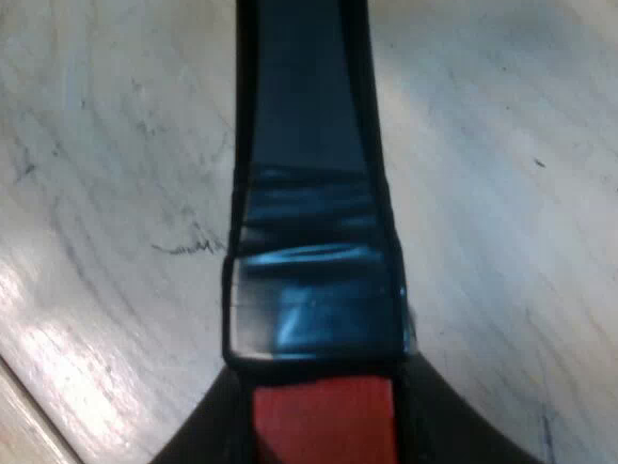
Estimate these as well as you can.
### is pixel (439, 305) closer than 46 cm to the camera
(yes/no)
yes

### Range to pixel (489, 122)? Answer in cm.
roughly 23.0 cm

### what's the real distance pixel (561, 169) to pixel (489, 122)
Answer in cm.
roughly 2.9 cm

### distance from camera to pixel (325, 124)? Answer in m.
roughly 0.093 m

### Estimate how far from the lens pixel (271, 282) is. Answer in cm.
roughly 8.8 cm

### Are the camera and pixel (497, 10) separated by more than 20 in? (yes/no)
no

